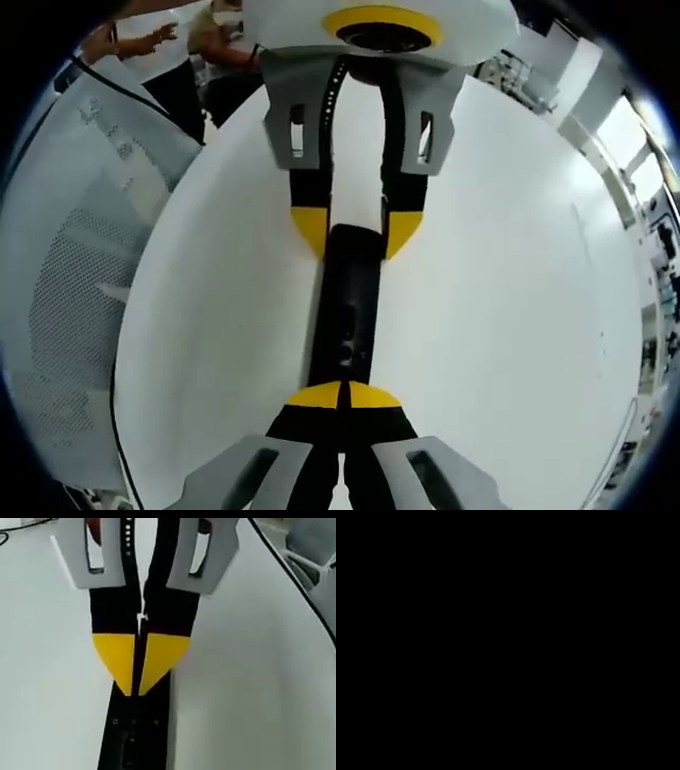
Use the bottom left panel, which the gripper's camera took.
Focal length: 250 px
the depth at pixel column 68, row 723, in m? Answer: About 0.147 meters.
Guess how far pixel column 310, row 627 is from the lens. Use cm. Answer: About 26.0 centimeters.
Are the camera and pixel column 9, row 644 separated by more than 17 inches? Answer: No.
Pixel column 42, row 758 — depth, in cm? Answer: About 12.7 centimeters.
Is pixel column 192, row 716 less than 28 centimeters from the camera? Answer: Yes.
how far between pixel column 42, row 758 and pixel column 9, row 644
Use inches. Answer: About 4.8 inches.
